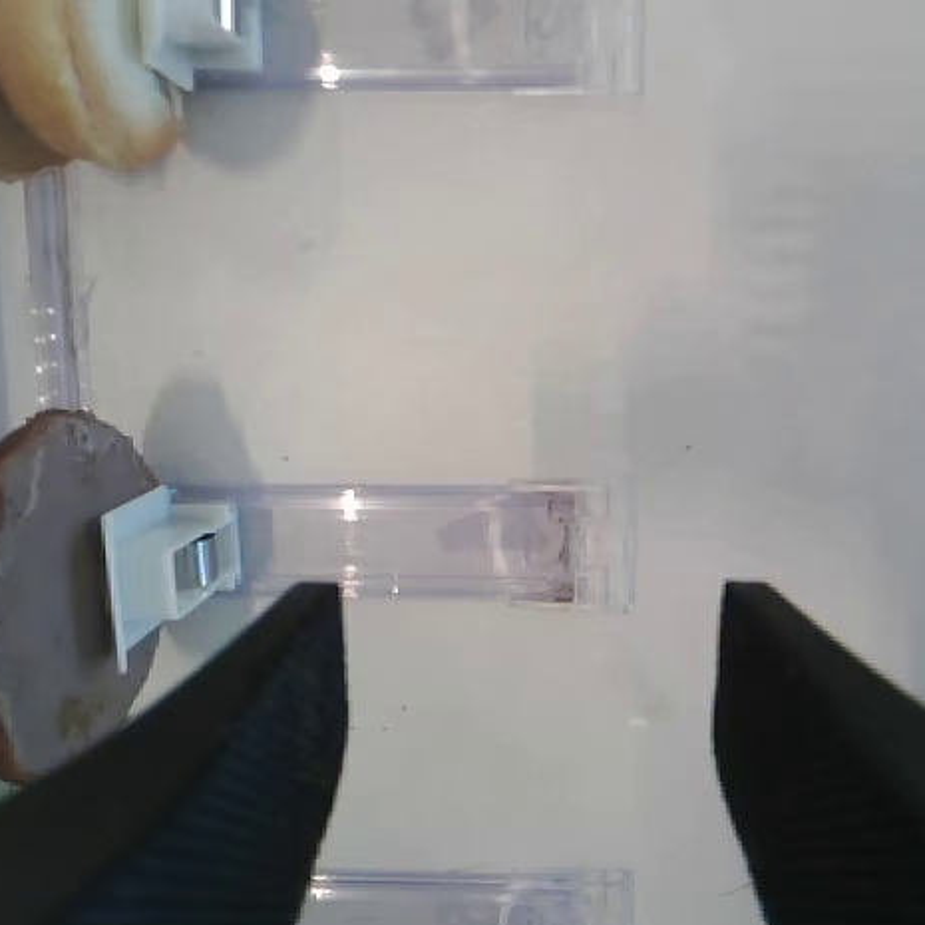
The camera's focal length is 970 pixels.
<question>Along the gripper's forward direction, how far do the fingertips have left to the patty at pixel 20,599, in centimetres? Roughly is fine. Digits only.</question>
<answer>9</answer>
<question>On which side, left or right, of the fingers is the patty at pixel 20,599?</question>
<answer>left</answer>
